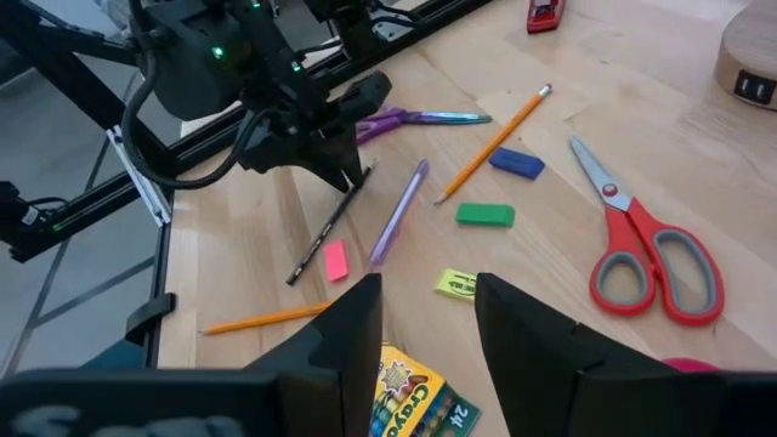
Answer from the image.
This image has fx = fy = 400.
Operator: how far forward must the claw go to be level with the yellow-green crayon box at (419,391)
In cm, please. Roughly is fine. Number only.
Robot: 10
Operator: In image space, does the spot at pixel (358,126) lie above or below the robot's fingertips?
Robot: above
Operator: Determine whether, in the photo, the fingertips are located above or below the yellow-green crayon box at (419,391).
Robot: above
